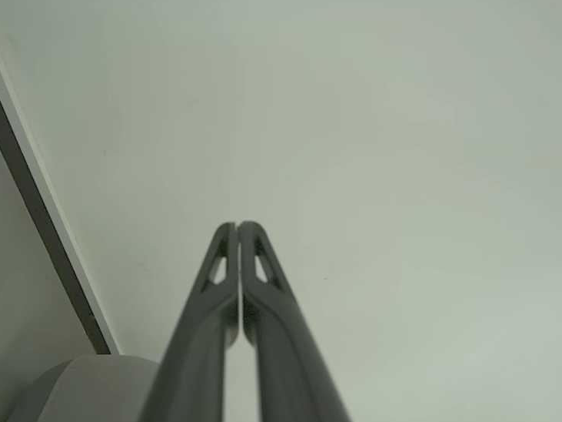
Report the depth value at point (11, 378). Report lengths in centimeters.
Roughly 64 centimeters.
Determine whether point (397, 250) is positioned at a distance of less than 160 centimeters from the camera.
Yes.
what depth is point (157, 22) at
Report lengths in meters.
Roughly 0.54 meters.
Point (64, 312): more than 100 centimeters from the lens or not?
No.
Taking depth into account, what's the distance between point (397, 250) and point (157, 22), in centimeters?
Roughly 61 centimeters.
